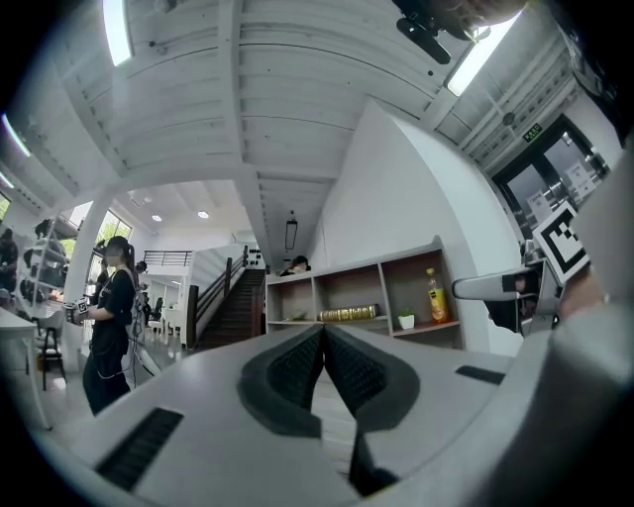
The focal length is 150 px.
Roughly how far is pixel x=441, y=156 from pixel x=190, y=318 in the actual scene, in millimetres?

4145 mm.

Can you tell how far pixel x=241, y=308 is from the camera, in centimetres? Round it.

369 cm.

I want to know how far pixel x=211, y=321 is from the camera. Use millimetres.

2937 mm.

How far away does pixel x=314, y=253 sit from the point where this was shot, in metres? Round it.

3.37 m.

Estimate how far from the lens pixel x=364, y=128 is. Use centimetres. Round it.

119 cm.

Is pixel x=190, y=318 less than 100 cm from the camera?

No.

